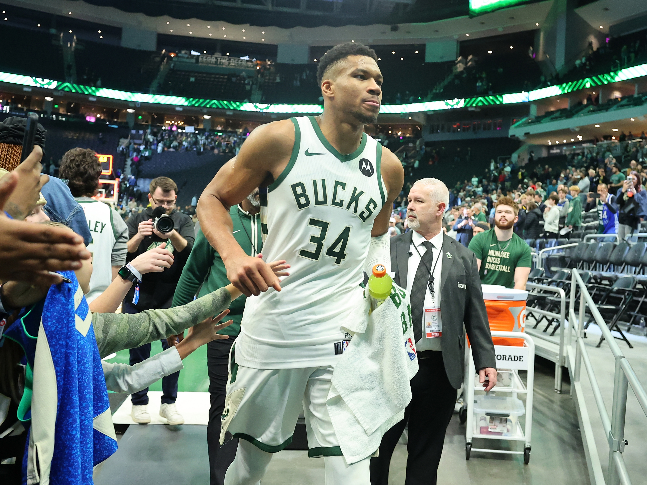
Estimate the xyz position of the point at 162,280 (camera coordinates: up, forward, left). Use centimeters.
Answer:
(-32, 458, 134)

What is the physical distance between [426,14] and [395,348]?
3533 cm

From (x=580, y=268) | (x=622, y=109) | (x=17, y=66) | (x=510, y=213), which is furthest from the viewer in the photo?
(x=17, y=66)

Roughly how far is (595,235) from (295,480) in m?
8.50

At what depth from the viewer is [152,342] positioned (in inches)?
287

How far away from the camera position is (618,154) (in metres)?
22.2

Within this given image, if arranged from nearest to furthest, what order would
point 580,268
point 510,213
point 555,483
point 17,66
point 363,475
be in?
1. point 363,475
2. point 555,483
3. point 510,213
4. point 580,268
5. point 17,66

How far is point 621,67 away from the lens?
83.6 ft

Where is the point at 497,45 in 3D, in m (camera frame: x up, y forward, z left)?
(12.63, 35.34, -11.14)

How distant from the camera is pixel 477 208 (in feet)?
41.3

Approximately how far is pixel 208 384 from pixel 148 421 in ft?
4.55

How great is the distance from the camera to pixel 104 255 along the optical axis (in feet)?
10.7

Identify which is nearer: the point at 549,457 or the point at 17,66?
the point at 549,457

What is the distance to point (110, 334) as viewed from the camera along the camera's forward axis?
1.84 meters

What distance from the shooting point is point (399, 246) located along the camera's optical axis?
136 inches

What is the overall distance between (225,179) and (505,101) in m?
32.8

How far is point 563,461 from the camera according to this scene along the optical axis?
13.6ft

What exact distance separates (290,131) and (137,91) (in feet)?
122

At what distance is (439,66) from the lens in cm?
3630

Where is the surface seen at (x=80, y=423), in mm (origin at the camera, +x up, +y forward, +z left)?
(-501, 1515, 672)

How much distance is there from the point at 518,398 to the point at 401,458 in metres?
1.36

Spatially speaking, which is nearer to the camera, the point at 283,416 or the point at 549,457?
the point at 283,416

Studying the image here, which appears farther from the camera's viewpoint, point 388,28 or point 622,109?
point 388,28
